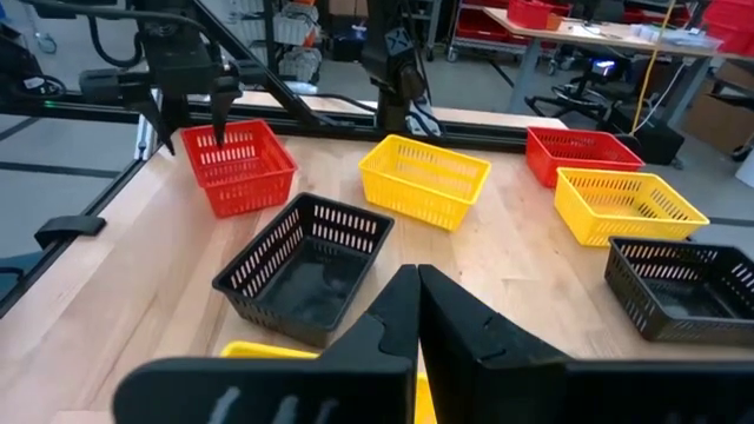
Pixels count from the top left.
1. The black basket at <289, 282> — how wide is it in reality in centimeters? A rough figure will do. Reply in plain English.
Probably around 11 cm.
2. Estimate how far from the lens the red basket at <550, 157> is. [centimeters] A rough figure will do. Reply in plain English.
Roughly 55 cm from the viewpoint.
3. what depth is the black basket at <289, 282> at
[centimeters] A rough figure will do. Reply in plain English.
That's 38 cm.
